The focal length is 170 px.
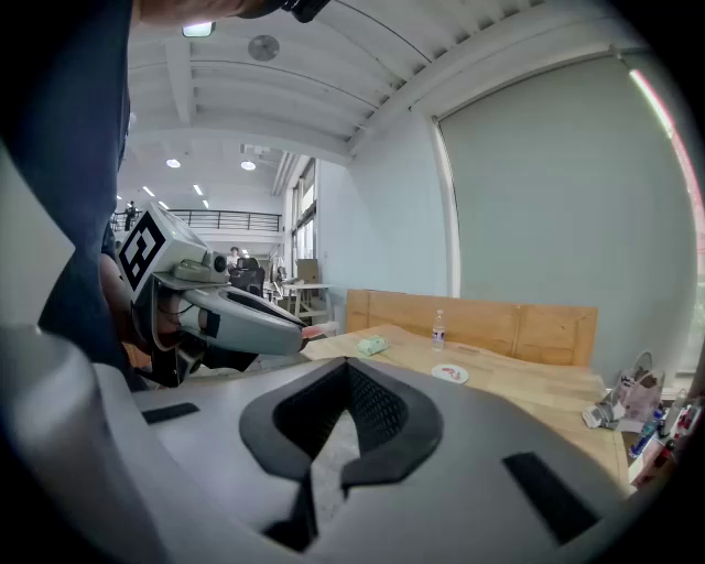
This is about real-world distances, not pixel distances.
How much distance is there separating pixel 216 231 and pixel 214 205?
90.3cm

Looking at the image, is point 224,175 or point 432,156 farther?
point 224,175

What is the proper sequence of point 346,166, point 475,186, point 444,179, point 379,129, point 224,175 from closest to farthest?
point 475,186 < point 444,179 < point 379,129 < point 346,166 < point 224,175

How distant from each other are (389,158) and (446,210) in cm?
80.3

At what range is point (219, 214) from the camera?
4457mm

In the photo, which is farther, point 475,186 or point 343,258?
point 343,258

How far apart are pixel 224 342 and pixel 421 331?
119.0 centimetres

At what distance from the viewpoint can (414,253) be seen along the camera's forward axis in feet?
3.96

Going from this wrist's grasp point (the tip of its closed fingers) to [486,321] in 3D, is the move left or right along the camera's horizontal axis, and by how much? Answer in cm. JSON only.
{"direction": "right", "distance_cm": 73.2}

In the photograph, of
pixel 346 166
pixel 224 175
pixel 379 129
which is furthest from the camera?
pixel 224 175

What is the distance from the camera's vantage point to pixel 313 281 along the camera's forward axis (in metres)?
2.60

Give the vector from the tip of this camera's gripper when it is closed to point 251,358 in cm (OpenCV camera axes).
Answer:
(-9.3, 2.4, 3.4)

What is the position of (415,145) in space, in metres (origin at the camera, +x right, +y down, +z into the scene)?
(0.515, -1.109, 1.097)

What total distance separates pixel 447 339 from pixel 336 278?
61.57 inches

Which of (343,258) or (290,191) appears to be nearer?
(343,258)

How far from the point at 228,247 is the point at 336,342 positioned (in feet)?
18.81

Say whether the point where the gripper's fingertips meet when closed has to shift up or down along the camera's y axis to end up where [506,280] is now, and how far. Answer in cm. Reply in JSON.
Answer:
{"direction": "up", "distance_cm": 5.7}

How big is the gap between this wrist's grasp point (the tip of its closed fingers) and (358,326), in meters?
1.64

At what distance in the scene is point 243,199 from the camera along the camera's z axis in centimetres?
472.5

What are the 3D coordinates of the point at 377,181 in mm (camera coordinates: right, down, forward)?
(241, -991, 1499)

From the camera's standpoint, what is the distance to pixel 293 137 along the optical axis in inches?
55.70

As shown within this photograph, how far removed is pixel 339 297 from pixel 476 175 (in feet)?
6.04

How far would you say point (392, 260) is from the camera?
1391 millimetres

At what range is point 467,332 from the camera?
83.5 centimetres

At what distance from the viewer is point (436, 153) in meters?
1.01

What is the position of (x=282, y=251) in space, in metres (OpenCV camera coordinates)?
(-2.314, -0.965, 5.185)

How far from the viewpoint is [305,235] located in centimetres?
410.9
